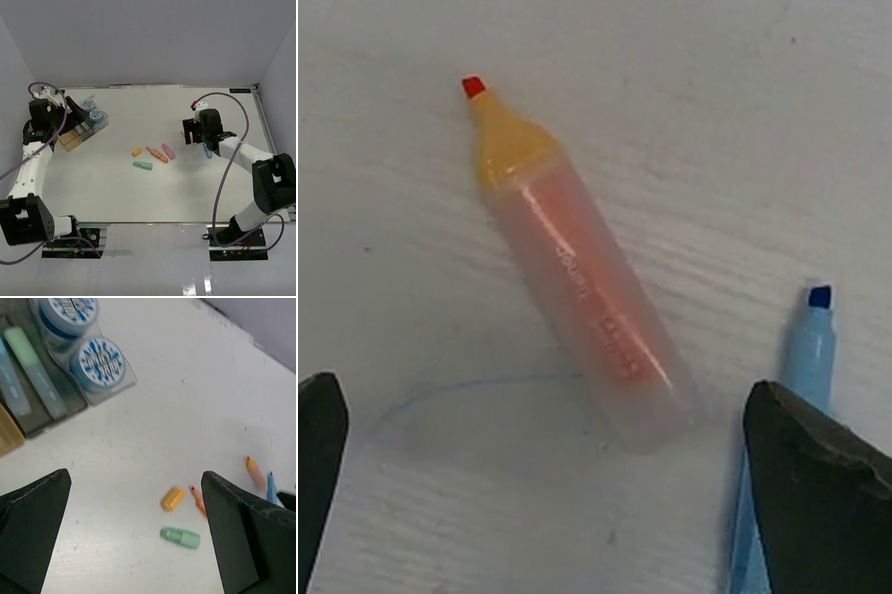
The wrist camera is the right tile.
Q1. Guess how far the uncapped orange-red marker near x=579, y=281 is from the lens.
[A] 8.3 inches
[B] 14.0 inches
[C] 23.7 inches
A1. A

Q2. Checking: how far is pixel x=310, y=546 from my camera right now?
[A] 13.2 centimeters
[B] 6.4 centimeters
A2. A

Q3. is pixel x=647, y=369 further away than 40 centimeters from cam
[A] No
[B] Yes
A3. A

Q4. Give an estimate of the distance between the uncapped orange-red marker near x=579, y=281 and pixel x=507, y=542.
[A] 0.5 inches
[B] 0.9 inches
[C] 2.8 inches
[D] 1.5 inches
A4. C

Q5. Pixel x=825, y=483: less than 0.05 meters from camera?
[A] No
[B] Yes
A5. A

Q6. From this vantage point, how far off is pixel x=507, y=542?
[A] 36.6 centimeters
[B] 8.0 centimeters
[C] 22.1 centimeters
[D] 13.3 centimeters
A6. C

